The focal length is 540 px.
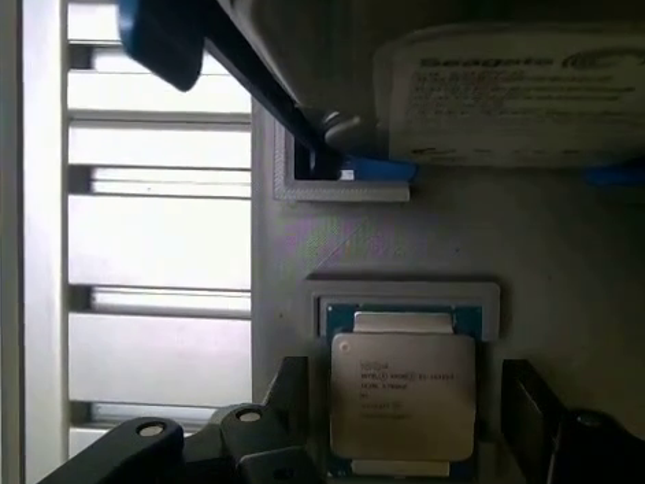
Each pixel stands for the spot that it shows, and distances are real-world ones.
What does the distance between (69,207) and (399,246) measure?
11.0cm

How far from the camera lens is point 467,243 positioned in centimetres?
16.2

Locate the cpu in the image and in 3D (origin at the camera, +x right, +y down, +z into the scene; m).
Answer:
(404, 395), at (0.024, 0.044, 0.156)

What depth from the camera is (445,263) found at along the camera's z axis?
16.3 cm

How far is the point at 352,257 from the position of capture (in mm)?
166

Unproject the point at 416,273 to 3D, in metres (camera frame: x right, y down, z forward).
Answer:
(0.029, 0.010, 0.164)

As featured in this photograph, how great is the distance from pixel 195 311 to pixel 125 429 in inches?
3.25

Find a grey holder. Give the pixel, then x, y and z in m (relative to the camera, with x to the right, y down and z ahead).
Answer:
(404, 296), at (0.024, 0.016, 0.158)

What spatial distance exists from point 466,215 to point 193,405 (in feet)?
0.359

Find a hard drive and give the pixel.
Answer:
(581,91)

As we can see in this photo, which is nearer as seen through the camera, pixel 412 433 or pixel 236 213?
pixel 412 433

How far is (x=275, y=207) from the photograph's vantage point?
169 mm

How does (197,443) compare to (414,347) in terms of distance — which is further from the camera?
(414,347)

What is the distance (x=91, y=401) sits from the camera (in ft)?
0.621

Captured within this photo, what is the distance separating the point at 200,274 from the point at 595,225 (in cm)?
12.6

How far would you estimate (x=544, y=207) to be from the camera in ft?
0.521

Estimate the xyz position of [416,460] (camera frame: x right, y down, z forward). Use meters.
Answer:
(0.028, 0.063, 0.157)

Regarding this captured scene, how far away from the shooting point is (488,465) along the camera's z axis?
158 mm

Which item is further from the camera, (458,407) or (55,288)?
(55,288)

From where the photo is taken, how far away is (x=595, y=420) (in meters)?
0.105
